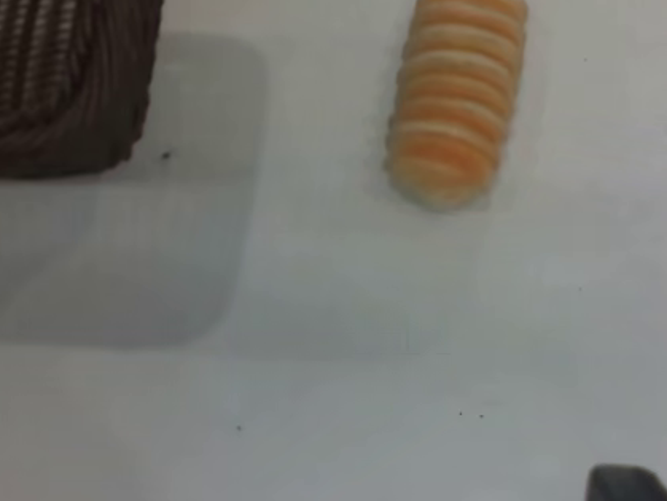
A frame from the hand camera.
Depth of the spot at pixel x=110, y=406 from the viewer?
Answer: About 472 millimeters
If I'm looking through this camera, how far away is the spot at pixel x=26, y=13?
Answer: About 530 millimeters
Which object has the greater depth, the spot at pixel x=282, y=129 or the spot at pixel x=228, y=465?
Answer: The spot at pixel x=282, y=129
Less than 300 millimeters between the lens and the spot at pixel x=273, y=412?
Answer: Nope
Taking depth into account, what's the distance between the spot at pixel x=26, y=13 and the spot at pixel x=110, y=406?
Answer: About 218 millimeters
